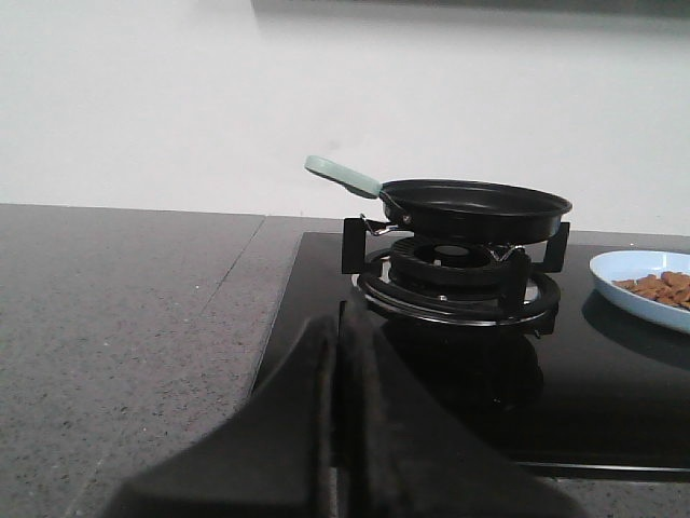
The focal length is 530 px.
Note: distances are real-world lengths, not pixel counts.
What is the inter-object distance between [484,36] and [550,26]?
83mm

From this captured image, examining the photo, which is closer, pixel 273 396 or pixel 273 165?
pixel 273 396

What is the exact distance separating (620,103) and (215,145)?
21.53 inches

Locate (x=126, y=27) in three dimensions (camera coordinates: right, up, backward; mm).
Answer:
(-281, 266, -684)

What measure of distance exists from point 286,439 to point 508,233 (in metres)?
0.356

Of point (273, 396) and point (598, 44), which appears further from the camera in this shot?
point (598, 44)

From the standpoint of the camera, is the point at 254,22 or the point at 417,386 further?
the point at 254,22

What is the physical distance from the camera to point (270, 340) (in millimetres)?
374

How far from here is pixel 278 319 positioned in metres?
0.407

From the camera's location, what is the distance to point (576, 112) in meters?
0.711

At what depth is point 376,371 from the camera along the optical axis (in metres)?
0.093

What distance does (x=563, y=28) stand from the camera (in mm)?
680

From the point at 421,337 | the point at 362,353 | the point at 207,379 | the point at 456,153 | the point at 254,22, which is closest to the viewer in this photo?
the point at 362,353

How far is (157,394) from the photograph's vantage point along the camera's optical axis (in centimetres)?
30.9

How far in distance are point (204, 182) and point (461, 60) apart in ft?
1.266

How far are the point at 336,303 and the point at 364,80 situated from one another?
14.51 inches

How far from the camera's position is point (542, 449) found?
0.268 metres

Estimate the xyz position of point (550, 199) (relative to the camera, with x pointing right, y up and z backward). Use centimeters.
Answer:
(18.1, 3.2, -47.0)

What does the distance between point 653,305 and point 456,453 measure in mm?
408

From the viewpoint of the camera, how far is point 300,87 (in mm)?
705

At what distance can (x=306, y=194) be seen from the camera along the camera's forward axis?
0.748 m

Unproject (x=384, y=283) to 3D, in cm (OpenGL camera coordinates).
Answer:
(3.2, -4.1, -44.5)

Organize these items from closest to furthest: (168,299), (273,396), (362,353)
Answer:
(273,396) < (362,353) < (168,299)
